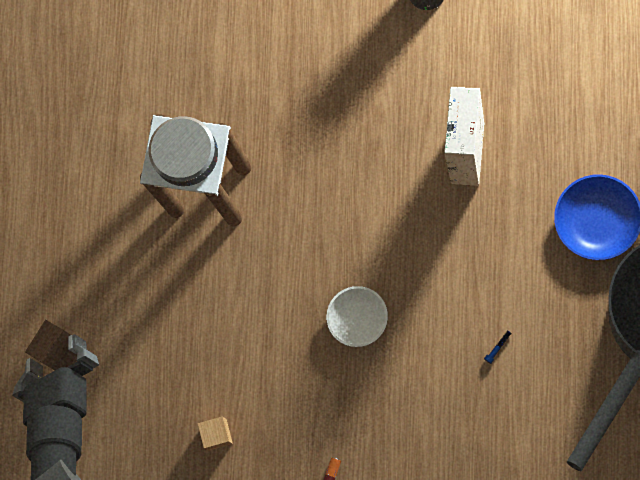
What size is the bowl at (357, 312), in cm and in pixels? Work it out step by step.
Physical size ~ 8.0 cm
Edges: (357, 286), (357, 346)
Size in pixels = 346 - 286 = 60 px
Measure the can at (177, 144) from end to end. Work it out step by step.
Physical size ~ 8.8 cm
Edges: (159, 126), (208, 175)
Size in pixels = sqrt((208 - 159)**2 + (175 - 126)**2) = 69 px
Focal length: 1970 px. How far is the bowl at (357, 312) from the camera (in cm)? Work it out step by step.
Depth = focal length * physical size / size in pixels = 1970 * 8.0 / 60 = 262.7 cm
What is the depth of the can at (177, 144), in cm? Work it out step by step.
Depth = focal length * physical size / size in pixels = 1970 * 8.8 / 69 = 251.2 cm
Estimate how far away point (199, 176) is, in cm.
248.5
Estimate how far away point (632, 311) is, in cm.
260.2
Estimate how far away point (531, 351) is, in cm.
261.1
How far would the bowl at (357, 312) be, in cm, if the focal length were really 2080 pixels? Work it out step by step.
Depth = focal length * physical size / size in pixels = 2080 * 8.0 / 60 = 277.3 cm
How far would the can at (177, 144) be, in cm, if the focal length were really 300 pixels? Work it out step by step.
Depth = focal length * physical size / size in pixels = 300 * 8.8 / 69 = 38.3 cm
